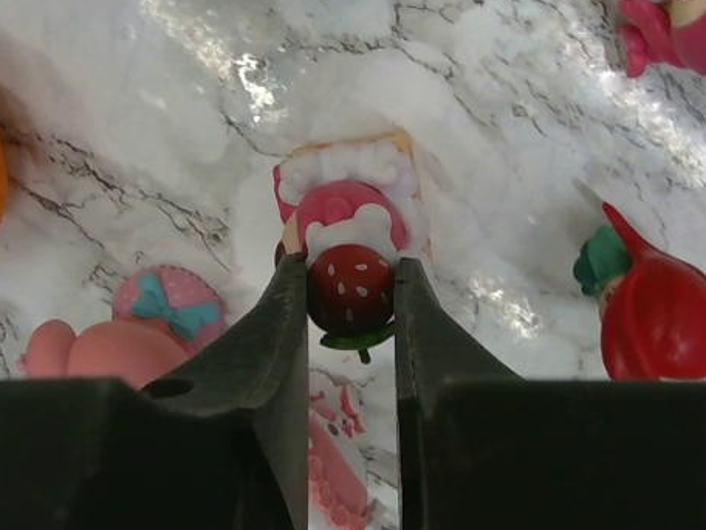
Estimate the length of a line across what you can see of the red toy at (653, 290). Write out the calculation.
Physical size ~ 2.9 cm
Endpoints: (599, 309), (703, 274)
Apparent size = sqrt((703 - 599)**2 + (309 - 274)**2) = 110 px
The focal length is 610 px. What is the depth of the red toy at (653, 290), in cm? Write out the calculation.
Depth = focal length * physical size / apparent size = 610 * 2.9 / 110 = 16.1 cm
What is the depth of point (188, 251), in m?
0.212
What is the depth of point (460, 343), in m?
0.091
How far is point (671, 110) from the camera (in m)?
0.184
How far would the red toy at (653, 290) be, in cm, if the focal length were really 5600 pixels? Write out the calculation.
Depth = focal length * physical size / apparent size = 5600 * 2.9 / 110 = 147.6 cm
